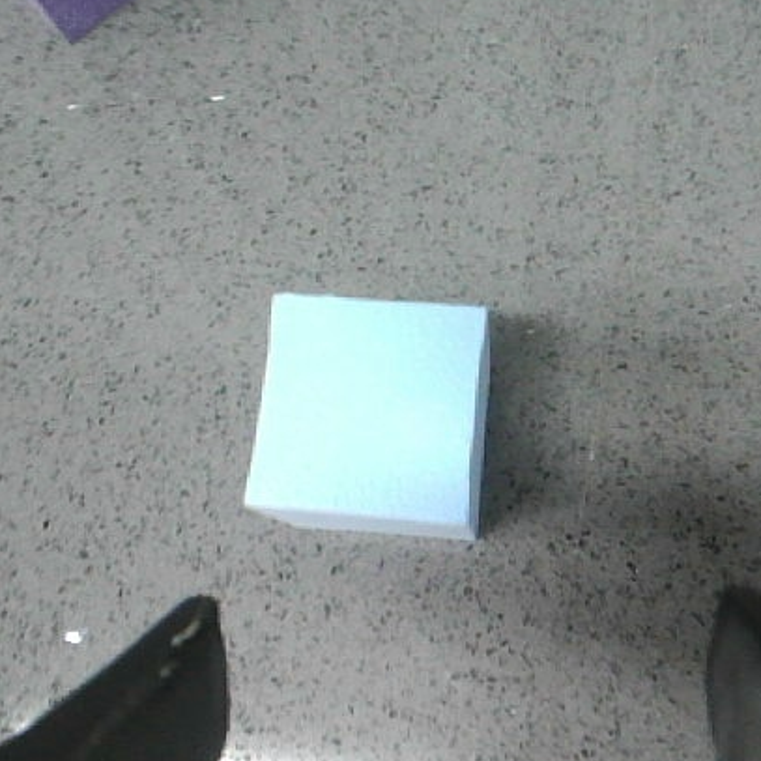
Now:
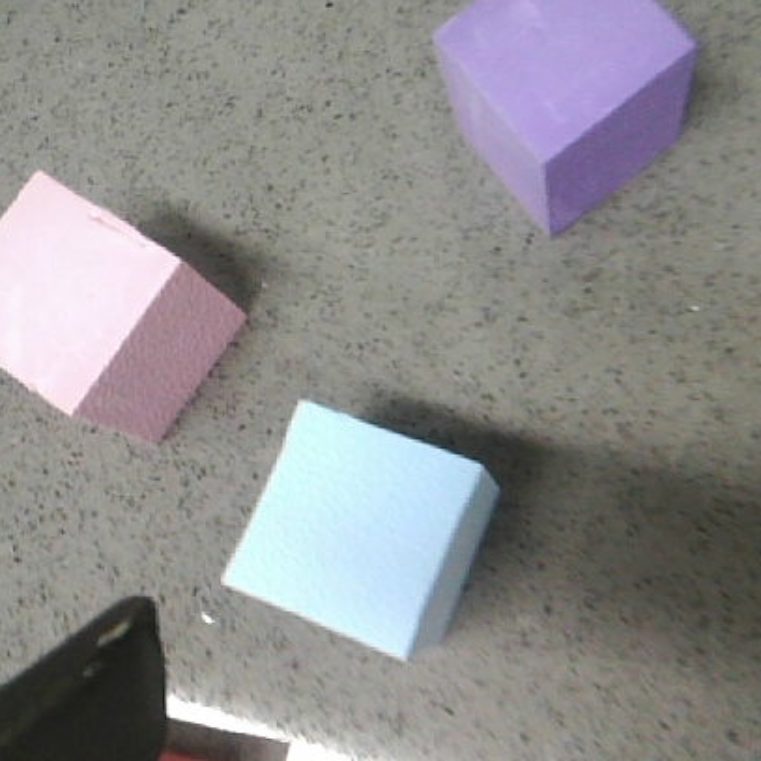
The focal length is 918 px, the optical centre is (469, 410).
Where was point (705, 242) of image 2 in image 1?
[220, 37]
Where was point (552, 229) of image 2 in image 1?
[62, 29]
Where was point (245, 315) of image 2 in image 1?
out of view
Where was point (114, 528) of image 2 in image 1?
out of view
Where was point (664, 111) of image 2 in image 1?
out of view
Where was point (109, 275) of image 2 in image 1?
out of view
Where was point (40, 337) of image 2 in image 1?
out of view
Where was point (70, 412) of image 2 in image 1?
out of view
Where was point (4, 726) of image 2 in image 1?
on the gripper
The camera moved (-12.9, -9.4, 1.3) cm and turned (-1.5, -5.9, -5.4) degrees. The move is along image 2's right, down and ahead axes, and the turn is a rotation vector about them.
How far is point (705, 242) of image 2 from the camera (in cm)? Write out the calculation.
In image 1: (220, 37)
Lens distortion: small
Without the rotation = (220, 37) rotated by (1.5, 5.9, 5.4) degrees = (353, -1)
Parallax in x = 353 - 705 = -352 px
Pixels from centre = 353 - 469 = -116 px
Depth = (focal length × move right - pixels from centre × move ahead) / parallax = (918 × (-12.9) - (-116) × 1.3) / (-352) = (-11842.2 - (-150.8)) / (-352) = -11691.4 / (-352) = 33.2 cm
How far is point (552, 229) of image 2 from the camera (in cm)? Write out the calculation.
In image 1: (62, 29)
Lens distortion: small
Without the rotation = (62, 29) rotated by (1.5, 5.9, 5.4) degrees = (204, -16)
Parallax in x = 204 - 552 = -348 px
Pixels from centre = 204 - 469 = -265 px
Depth = (focal length × move right - pixels from centre × move ahead) / parallax = (918 × (-12.9) - (-265) × 1.3) / (-348) = (-11842.2 - (-344.5)) / (-348) = -11497.7 / (-348) = 33.0 cm
